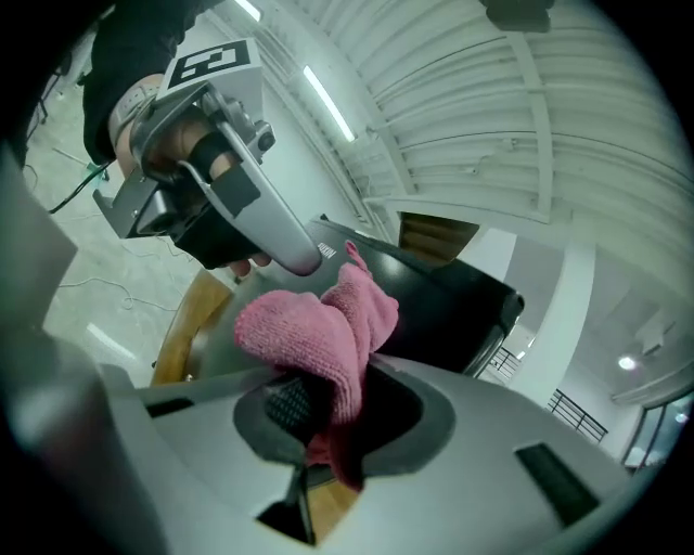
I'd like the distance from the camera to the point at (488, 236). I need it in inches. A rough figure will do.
Looks like 56 in.
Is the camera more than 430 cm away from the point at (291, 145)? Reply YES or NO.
NO
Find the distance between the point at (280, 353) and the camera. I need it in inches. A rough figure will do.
It's roughly 3 in from the lens.
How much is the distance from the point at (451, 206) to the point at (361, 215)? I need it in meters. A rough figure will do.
Approximately 2.20 m.
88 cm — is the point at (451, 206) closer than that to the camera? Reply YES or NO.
NO
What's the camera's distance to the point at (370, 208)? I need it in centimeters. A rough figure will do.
It's about 320 cm away.
